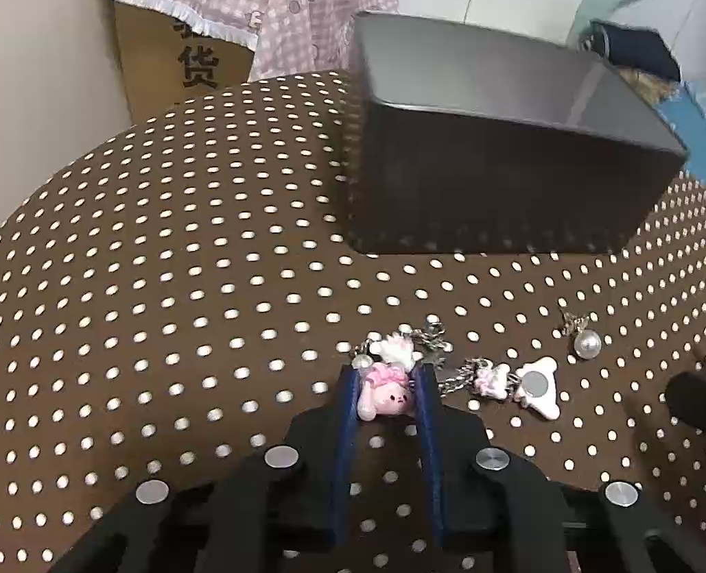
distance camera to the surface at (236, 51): 751 mm
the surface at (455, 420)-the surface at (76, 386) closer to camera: the surface at (455, 420)
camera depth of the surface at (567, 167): 139 mm
